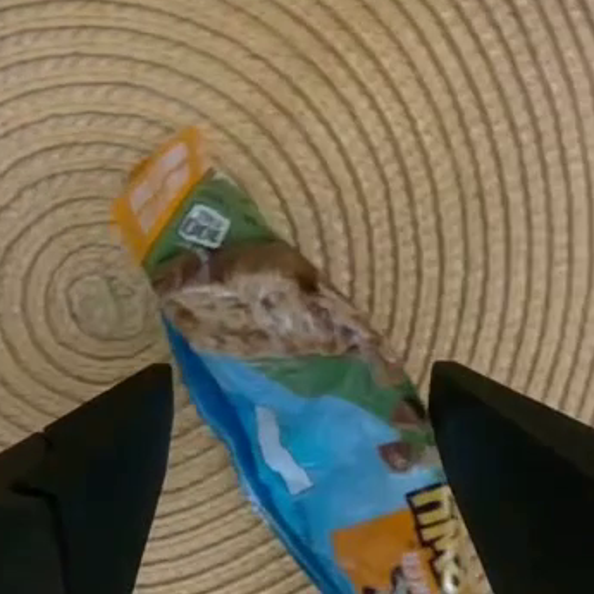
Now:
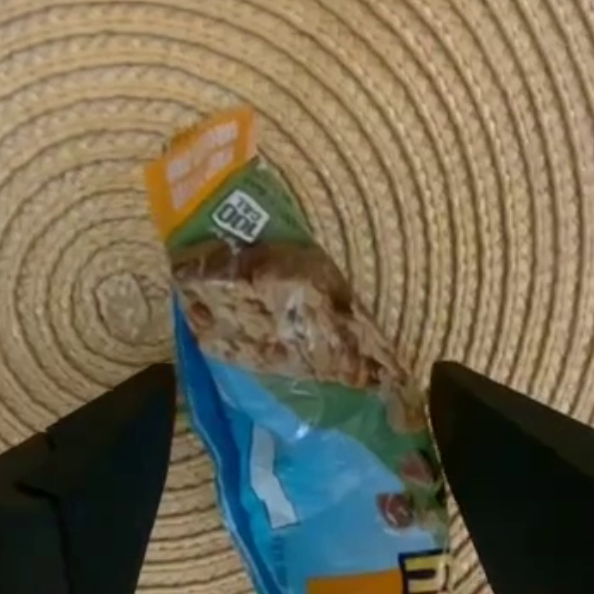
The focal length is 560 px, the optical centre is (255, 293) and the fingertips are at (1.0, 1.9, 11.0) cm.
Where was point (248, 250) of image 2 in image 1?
[216, 255]
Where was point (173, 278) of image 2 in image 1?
[149, 286]
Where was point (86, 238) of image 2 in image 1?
[59, 242]
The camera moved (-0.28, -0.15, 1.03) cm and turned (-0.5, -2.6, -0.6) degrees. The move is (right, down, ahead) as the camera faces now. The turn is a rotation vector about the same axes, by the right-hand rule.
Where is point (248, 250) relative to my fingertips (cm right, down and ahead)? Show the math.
Match in image 1: (216, 255)
Lens distortion: small
Corrected for the turn = (216, 255) rotated by (0.5, 2.6, 0.6) degrees = (242, 250)
Disparity in x = 242 - 248 = -6 px, too small to triangulate
Estimated depth: about 9.4 cm
Right of the camera = (x - centre x) * depth / focal length = (248 - 255) * 9.4 / 560 = -0.1 cm
Down from the camera = (y - centre y) * depth / focal length = (250 - 293) * 9.4 / 560 = -0.7 cm
From the fingertips = (right, down, depth) - fingertips = (-0.1, -0.7, 9.4) - (1.0, 1.9, 11.0) = (-1.1, -2.6, -1.6) cm
Between the fingers? no
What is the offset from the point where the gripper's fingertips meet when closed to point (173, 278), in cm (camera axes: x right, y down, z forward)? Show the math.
Match in image 1: (149, 286)
Lens distortion: small
Corrected for the turn = (149, 286) rotated by (0.5, 2.6, 0.6) degrees = (175, 280)
Disparity in x = 175 - 173 = 2 px, too small to triangulate
Estimated depth: about 9.5 cm
Right of the camera = (x - centre x) * depth / focal length = (173 - 255) * 9.5 / 560 = -1.4 cm
Down from the camera = (y - centre y) * depth / focal length = (278 - 293) * 9.5 / 560 = -0.3 cm
From the fingertips = (right, down, depth) - fingertips = (-1.4, -0.3, 9.5) - (1.0, 1.9, 11.0) = (-2.4, -2.2, -1.5) cm
Between the fingers? no
